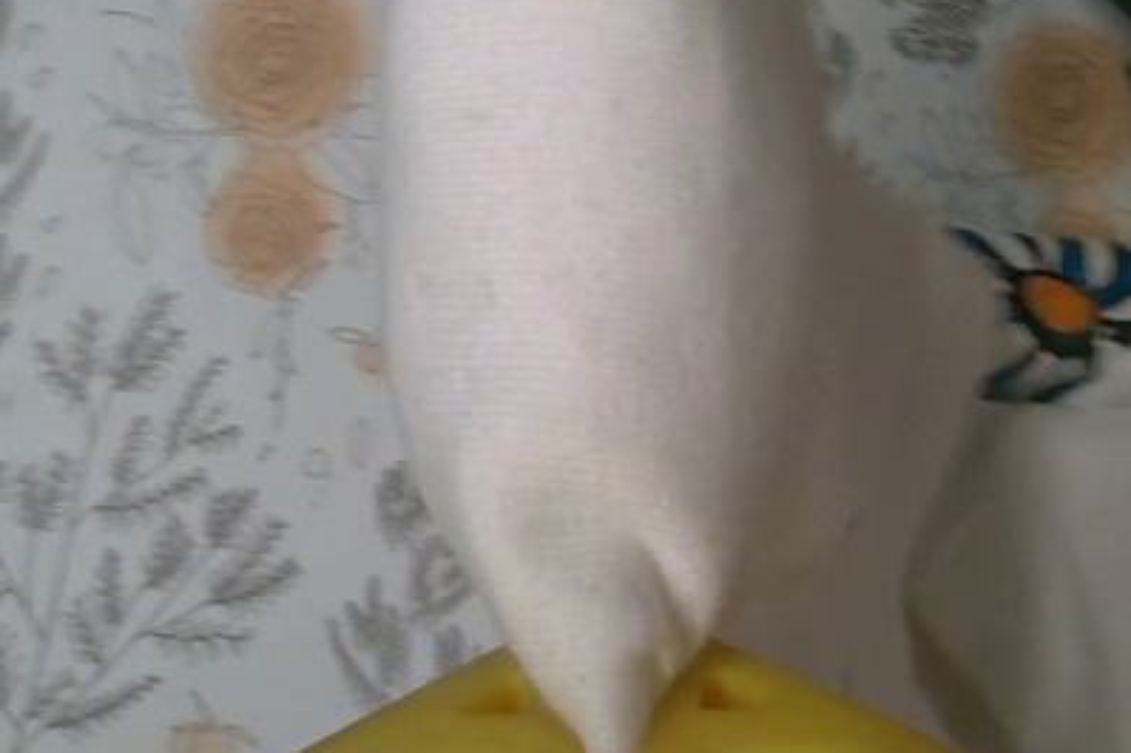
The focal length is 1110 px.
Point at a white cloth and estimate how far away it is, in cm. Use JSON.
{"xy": [663, 376], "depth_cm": 7.6}
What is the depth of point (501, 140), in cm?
7.7
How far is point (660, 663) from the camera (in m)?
0.077
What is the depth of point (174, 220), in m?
0.259
